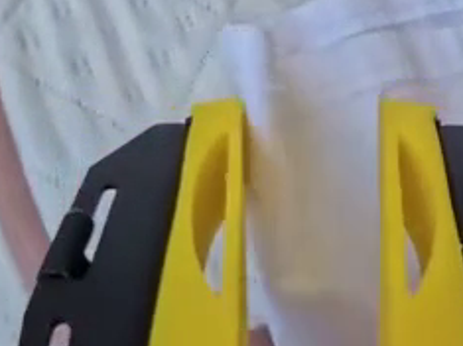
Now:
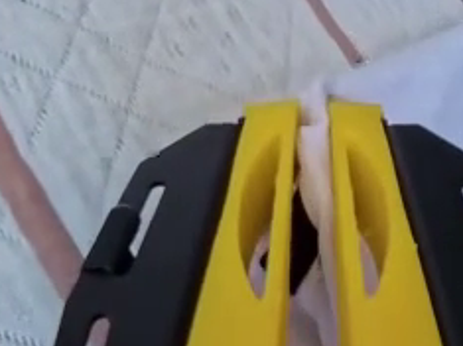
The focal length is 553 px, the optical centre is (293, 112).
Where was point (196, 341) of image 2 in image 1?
moved
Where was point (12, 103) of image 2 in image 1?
out of view
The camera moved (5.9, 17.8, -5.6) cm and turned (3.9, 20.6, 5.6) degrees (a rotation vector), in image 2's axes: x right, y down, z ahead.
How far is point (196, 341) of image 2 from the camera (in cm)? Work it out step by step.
Match in image 1: it moved, so can't triangulate
Depth ≈ 7.3 cm
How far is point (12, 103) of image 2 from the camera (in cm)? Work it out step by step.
Match in image 1: out of view, so can't triangulate
Depth ≈ 17.8 cm
